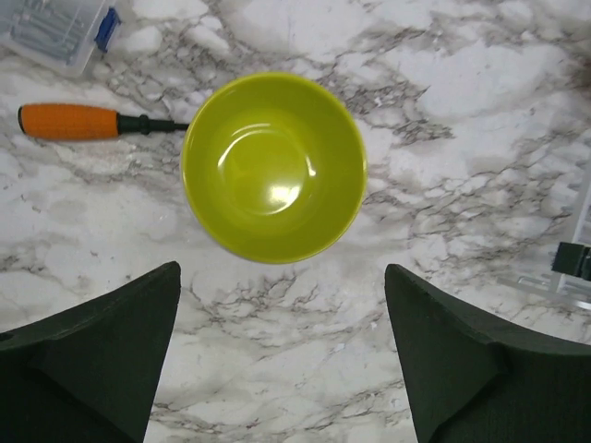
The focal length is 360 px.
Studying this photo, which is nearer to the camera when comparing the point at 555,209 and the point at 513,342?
the point at 513,342

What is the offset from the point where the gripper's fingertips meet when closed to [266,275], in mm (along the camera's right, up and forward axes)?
(-23, -27, 188)

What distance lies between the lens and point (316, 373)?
0.362m

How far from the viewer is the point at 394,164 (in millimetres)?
358

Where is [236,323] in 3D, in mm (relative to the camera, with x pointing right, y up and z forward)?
(-57, -90, 335)

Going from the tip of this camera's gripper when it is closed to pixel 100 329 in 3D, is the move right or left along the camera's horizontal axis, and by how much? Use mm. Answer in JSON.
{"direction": "left", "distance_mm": 42}

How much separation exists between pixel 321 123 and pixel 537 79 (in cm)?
29.9

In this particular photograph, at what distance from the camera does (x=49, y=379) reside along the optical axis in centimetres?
7.0

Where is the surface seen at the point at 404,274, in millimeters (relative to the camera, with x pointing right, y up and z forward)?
(37, -17, 126)

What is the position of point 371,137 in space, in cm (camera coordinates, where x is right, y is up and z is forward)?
(7.0, 8.5, 34.8)

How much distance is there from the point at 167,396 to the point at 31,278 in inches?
6.03

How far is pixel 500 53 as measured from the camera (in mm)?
373

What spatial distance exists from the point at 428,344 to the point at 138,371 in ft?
0.281

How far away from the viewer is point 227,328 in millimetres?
334

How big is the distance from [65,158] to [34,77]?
6.3 centimetres

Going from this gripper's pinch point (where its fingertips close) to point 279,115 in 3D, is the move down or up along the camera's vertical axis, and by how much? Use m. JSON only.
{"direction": "up", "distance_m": 0.094}

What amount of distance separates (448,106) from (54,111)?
13.69 inches

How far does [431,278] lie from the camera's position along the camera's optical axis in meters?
0.383

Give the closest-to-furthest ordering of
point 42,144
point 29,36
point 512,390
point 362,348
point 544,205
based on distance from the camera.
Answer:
point 512,390, point 29,36, point 42,144, point 362,348, point 544,205

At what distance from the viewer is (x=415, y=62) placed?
35.1 centimetres

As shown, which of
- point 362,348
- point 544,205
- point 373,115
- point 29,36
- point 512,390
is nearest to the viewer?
point 512,390

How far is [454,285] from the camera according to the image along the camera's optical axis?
0.391 metres

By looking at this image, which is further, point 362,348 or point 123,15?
point 362,348

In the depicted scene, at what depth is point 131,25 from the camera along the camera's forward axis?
0.287m

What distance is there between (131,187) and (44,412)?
257 millimetres

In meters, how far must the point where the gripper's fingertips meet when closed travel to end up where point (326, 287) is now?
0.211

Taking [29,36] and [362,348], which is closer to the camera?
[29,36]
